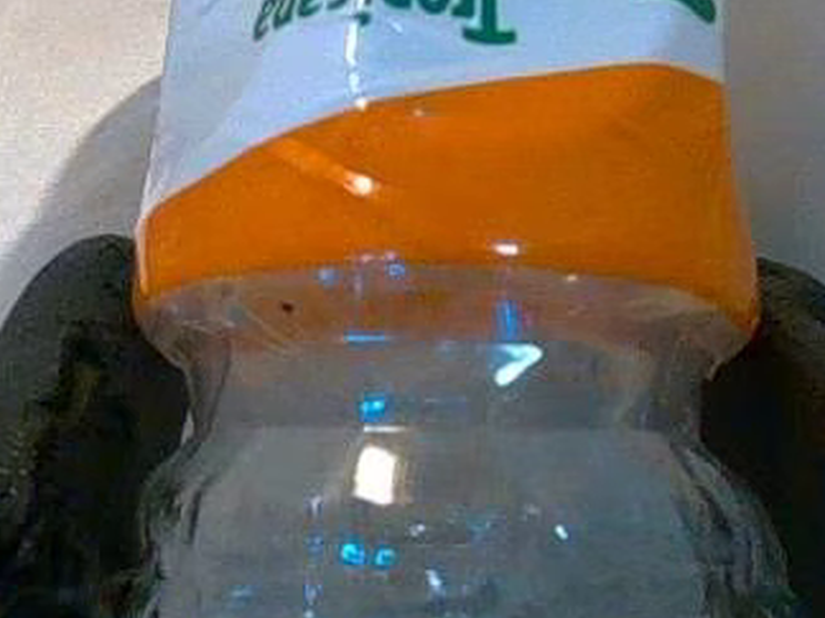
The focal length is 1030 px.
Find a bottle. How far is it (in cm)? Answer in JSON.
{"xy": [459, 420], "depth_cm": 6.5}
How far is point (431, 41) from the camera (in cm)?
6.6
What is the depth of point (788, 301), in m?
0.080
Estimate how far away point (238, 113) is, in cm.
7.1
